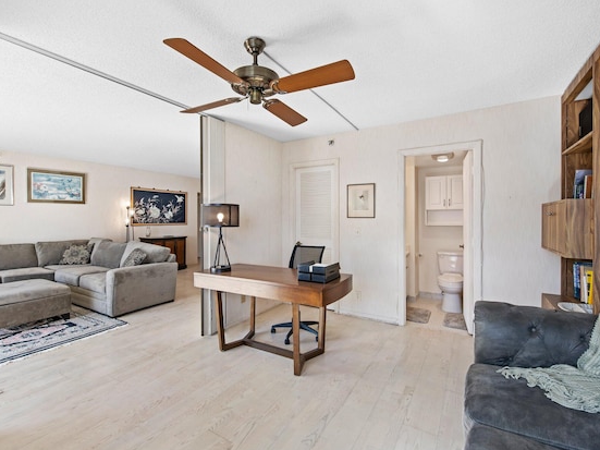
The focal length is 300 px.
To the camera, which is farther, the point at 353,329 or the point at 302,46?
the point at 353,329

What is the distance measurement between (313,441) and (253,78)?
6.87 ft

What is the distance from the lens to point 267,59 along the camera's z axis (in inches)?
82.8

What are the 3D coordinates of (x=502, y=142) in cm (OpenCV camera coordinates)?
(199, -82, 304)

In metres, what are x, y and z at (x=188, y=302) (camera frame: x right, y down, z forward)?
(-1.67, 1.16, 4.51)

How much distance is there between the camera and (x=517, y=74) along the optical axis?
2.41 metres

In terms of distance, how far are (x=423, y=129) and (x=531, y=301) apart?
2.03 meters

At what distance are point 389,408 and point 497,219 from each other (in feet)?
7.02

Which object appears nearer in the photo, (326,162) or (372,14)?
(372,14)

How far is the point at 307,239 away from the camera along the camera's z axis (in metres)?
4.26

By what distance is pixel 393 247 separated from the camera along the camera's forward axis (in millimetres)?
3619

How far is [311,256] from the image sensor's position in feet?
10.9

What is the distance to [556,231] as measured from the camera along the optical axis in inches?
94.7

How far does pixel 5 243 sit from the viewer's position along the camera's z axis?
4.79m

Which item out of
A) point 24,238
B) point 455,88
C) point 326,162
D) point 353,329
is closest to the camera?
point 455,88

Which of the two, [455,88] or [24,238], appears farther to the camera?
[24,238]

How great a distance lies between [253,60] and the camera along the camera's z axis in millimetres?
2069

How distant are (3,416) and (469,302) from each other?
157 inches

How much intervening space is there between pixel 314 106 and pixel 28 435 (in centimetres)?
320

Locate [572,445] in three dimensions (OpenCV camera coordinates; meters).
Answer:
(0.97, 0.78, 1.12)

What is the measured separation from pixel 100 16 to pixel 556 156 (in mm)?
3685

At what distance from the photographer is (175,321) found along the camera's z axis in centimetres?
364

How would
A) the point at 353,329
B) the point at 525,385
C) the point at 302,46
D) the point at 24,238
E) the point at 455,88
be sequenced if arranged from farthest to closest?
1. the point at 24,238
2. the point at 353,329
3. the point at 455,88
4. the point at 302,46
5. the point at 525,385
